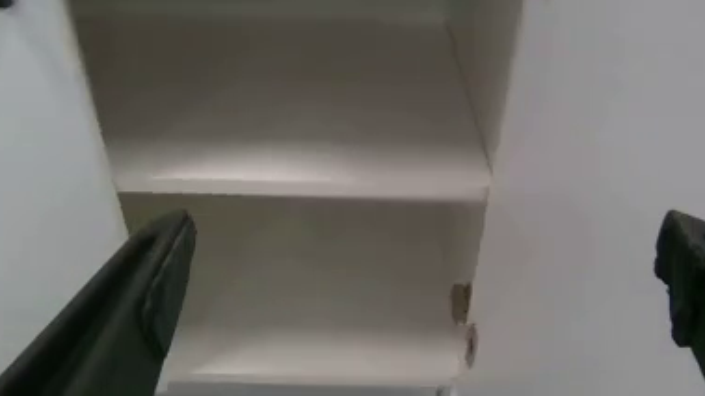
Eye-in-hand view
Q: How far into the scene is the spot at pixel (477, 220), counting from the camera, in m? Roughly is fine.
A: 0.67 m
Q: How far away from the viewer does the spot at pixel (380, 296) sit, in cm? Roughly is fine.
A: 81 cm
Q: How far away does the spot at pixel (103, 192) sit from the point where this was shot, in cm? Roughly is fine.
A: 59 cm
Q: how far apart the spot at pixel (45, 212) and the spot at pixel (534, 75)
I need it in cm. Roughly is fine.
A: 47 cm
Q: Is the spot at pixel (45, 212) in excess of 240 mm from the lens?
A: Yes
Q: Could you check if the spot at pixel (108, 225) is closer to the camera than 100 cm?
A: Yes
